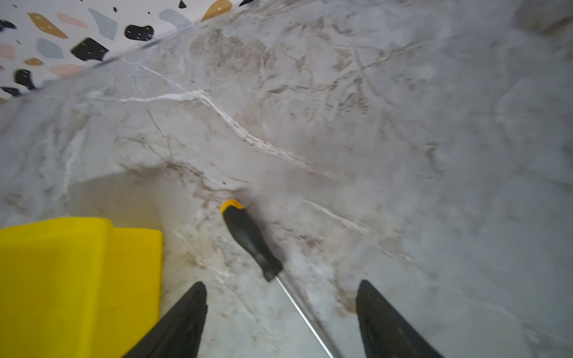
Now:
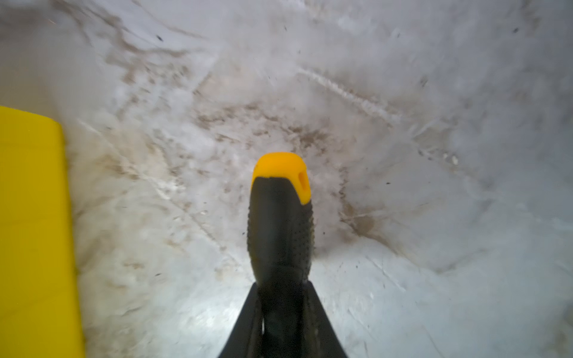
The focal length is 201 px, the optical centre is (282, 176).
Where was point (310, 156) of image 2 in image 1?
[313, 254]
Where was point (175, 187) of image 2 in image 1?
[228, 274]
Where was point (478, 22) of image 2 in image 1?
[406, 173]
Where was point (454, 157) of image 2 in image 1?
[407, 257]
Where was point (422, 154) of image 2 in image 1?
[385, 254]
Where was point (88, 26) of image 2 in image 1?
[185, 176]
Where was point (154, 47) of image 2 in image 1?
[220, 188]
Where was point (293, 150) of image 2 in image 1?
[302, 250]
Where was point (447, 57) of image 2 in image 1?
[391, 193]
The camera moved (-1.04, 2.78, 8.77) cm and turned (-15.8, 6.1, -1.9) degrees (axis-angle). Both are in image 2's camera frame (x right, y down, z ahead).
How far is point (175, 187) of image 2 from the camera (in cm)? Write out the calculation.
Match in image 1: (228, 274)
Lens distortion: small, but non-square pixels can throw off triangulation
Estimated depth ≈ 13.7 cm
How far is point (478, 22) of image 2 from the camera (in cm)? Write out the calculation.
Match in image 1: (406, 173)
Lens distortion: small, but non-square pixels can throw off triangulation
Estimated depth ≈ 11.5 cm
